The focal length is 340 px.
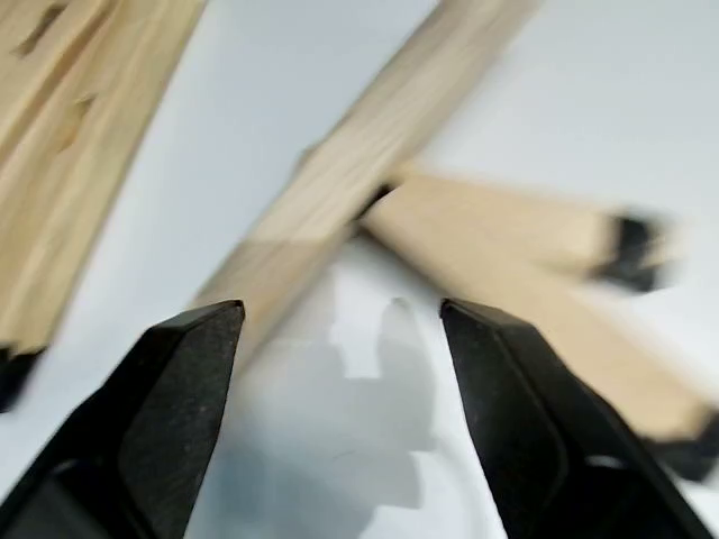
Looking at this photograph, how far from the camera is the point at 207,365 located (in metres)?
0.079

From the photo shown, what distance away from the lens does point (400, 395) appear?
0.130m

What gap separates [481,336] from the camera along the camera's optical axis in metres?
0.075

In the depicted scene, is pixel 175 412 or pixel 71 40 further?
pixel 71 40

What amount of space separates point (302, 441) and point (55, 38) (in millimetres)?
234

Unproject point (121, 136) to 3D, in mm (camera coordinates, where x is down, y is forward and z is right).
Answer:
(-77, 173, -117)

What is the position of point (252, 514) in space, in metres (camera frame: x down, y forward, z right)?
(0.084, 0.127, -0.037)

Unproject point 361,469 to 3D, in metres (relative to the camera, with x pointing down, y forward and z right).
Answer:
(0.067, 0.126, 0.003)

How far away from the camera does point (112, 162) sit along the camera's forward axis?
17.1cm

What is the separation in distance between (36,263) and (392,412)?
17.1cm

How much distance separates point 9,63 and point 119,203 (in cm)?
10.0

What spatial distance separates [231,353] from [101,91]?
0.165 metres

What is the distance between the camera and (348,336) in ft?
0.454

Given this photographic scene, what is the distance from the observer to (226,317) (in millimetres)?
92

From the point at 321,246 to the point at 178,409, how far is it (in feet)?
0.264

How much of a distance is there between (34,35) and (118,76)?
61 millimetres

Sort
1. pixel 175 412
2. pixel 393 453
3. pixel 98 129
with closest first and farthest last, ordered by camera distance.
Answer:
pixel 175 412 → pixel 393 453 → pixel 98 129

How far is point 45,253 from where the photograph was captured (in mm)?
156

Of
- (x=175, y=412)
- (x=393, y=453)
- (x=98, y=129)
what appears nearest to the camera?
(x=175, y=412)

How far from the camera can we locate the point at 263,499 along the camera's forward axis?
128 millimetres

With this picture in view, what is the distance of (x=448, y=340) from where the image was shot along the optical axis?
98 mm

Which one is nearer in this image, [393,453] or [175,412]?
[175,412]

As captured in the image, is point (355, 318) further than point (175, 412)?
Yes
